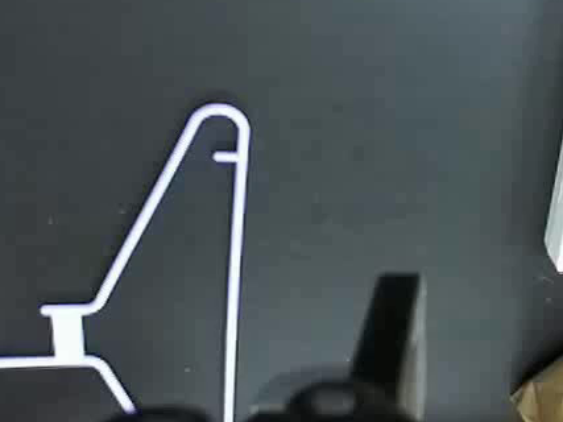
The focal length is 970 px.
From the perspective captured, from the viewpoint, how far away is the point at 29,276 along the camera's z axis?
715mm

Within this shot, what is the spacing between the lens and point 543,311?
0.765m

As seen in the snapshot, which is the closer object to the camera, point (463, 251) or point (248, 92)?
point (248, 92)

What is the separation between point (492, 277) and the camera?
742 millimetres

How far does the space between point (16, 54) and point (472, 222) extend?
1.053 feet

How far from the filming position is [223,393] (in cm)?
78.9

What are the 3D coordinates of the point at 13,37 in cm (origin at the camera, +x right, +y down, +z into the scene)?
(-15.1, -10.1, 61.6)

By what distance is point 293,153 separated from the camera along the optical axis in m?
0.669

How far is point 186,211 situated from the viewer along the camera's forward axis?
69.1 centimetres

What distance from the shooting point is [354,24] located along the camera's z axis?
61.7cm

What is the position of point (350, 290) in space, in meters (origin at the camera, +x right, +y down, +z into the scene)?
(0.052, 0.060, 0.739)

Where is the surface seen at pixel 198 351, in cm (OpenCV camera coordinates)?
(-5.9, 10.6, 76.2)

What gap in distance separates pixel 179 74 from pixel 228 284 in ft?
0.556

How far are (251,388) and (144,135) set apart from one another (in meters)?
0.239

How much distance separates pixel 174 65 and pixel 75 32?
0.191 feet

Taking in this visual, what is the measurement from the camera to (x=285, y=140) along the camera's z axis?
66.4 cm

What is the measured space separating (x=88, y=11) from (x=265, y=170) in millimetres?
150

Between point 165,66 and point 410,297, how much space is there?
1.643 feet

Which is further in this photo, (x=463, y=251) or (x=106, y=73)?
(x=463, y=251)

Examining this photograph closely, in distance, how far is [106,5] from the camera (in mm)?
606
